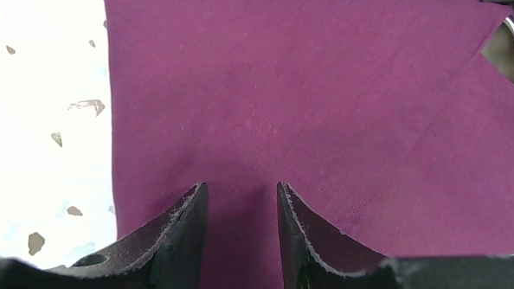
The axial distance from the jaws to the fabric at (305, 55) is 8 centimetres.
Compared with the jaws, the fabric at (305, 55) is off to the right.
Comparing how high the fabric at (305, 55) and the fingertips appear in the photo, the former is higher.
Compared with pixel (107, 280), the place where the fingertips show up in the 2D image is higher.
